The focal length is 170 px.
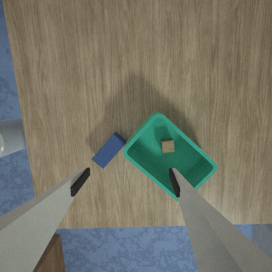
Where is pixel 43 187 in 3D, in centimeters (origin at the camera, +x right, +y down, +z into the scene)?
(-23.0, 12.8, 43.6)

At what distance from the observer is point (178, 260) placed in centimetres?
144.9

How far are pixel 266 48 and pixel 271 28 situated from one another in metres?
0.04

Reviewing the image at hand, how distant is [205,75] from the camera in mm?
368

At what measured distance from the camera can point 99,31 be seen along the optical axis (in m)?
0.36

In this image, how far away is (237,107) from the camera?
0.38m

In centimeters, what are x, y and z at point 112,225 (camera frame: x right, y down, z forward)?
(-5.9, 23.4, 44.8)

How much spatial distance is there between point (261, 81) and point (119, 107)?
318mm

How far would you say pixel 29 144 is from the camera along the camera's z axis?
0.42 m

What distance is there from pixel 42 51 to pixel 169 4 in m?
0.28

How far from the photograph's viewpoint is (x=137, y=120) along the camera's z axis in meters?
0.39

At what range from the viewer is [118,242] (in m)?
1.44

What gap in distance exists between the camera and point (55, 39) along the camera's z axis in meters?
0.37

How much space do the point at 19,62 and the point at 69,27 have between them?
13.5cm

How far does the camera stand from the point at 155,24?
0.35 m

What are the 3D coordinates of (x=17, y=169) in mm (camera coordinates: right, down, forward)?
(-910, 259, 1352)

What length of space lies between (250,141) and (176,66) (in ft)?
0.80
